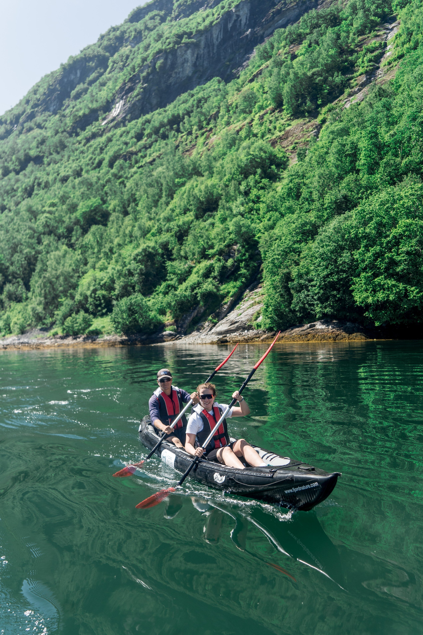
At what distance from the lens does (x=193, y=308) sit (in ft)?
160

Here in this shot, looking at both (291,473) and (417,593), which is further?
(291,473)

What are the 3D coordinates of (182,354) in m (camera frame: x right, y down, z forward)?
(-2.38, 3.05, 31.00)

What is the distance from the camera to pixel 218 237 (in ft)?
168

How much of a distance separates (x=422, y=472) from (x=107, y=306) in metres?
57.3

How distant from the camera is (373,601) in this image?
3758 millimetres

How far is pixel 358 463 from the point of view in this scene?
708 centimetres

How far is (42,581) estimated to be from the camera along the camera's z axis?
4.47m

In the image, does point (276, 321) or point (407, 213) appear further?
point (276, 321)

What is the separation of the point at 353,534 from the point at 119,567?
9.80 feet

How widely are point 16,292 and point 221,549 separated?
278 ft

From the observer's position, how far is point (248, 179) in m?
53.6

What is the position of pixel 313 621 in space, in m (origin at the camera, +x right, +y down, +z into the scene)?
(0.96, 2.87, 3.58)

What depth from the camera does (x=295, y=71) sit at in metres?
67.6

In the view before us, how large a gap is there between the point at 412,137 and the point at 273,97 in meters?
47.1

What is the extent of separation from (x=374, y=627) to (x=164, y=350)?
35.2 meters

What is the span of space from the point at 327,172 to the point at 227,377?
1168 inches

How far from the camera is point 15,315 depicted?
7212 cm

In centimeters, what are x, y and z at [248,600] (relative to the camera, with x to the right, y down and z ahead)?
(38, 292, 392)

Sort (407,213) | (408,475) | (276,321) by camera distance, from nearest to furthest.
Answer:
(408,475) < (407,213) < (276,321)

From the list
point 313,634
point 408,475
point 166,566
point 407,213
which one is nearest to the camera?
point 313,634

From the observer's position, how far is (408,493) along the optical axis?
5.88m

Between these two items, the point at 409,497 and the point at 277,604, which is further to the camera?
the point at 409,497
